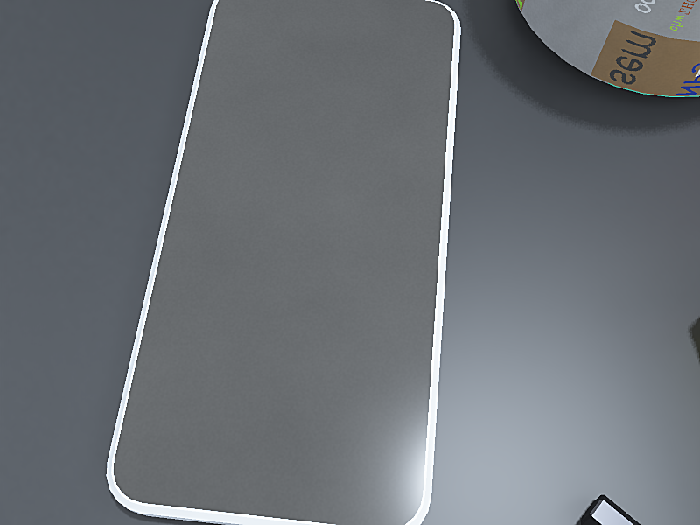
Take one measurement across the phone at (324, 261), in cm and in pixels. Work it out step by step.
Physical size ≈ 7.3 cm
Edges: (155, 251), (444, 269)
Size in the image = sqrt((444 - 155)^2 + (269 - 251)^2) = 290 px
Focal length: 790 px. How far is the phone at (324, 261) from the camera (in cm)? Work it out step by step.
Depth = focal length * physical size / size in the image = 790 * 7.3 / 290 = 19.9 cm
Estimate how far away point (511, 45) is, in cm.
23.4
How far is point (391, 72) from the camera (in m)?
0.22
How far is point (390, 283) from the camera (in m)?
0.20
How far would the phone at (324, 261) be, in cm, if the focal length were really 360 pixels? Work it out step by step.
Depth = focal length * physical size / size in the image = 360 * 7.3 / 290 = 9.1 cm
